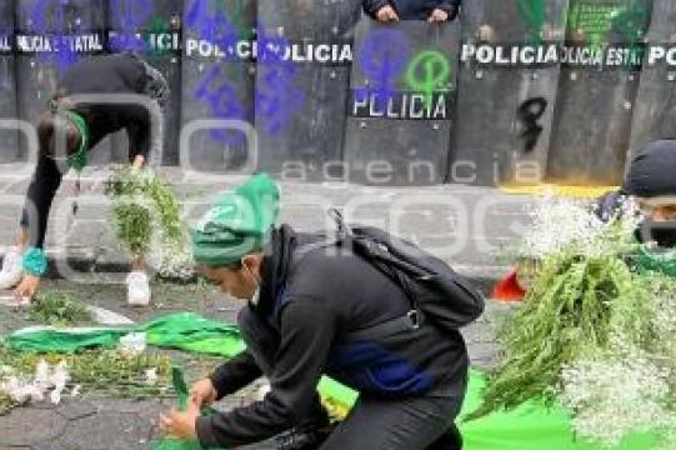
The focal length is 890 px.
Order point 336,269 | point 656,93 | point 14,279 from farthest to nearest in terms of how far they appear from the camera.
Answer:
point 656,93, point 14,279, point 336,269

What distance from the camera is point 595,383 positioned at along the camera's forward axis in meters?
2.71

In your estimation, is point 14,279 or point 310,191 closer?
point 14,279

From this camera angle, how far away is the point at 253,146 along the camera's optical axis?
6796mm

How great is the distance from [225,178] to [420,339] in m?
4.09

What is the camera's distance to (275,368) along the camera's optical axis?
282cm

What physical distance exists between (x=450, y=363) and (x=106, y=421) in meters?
1.42

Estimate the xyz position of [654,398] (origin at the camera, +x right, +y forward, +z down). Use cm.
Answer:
(96, 276, 52)

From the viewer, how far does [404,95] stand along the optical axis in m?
6.45

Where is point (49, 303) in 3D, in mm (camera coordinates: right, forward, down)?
(-1494, 4590, 404)

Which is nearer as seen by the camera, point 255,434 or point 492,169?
point 255,434

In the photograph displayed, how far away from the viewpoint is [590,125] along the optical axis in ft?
21.8

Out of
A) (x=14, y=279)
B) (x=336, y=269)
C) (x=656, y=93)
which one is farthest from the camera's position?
(x=656, y=93)

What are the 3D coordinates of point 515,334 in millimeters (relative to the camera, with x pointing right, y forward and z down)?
(591, 3010, 363)

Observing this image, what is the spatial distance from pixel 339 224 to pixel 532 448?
1134 millimetres

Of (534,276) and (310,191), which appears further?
(310,191)

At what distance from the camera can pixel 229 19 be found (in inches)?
256

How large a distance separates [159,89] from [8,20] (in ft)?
8.07

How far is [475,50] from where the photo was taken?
640 cm

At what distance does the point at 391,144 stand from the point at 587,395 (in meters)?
4.05

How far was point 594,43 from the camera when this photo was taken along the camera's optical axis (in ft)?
21.1

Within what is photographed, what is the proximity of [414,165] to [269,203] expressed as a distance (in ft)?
13.0

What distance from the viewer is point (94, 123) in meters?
4.58
